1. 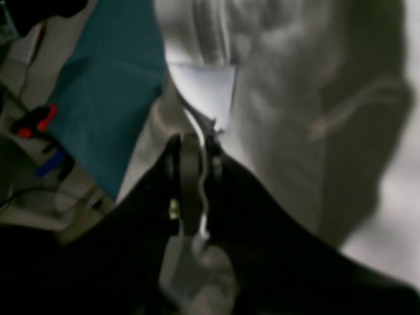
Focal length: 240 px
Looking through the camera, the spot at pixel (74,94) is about forty centimetres away.
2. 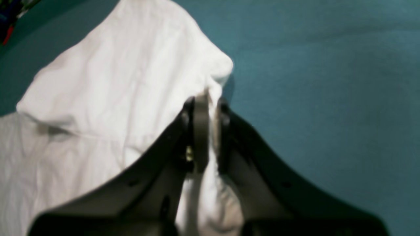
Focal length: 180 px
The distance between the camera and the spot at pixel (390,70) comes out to ten centimetres.
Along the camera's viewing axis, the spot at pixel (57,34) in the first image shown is fifty-eight centimetres out.
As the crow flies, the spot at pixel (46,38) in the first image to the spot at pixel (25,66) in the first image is eleven centimetres.
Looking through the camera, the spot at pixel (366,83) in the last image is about ten centimetres away.
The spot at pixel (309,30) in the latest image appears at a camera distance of twelve centimetres.
